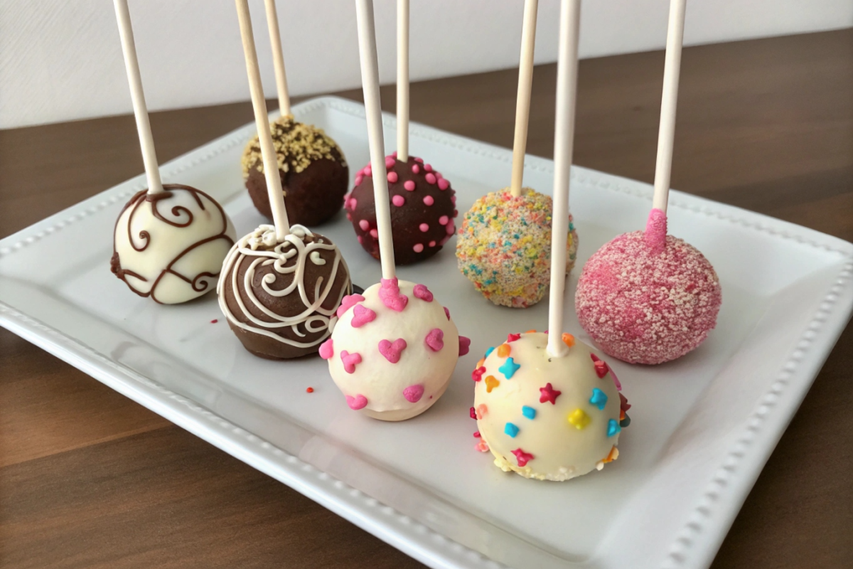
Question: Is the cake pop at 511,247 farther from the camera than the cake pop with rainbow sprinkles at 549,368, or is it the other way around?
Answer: cake pop

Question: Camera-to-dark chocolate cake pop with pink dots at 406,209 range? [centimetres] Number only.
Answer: 38.7

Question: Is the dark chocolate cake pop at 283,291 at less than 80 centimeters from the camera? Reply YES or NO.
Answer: YES

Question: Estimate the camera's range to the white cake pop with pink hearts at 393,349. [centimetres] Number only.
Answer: 31.8

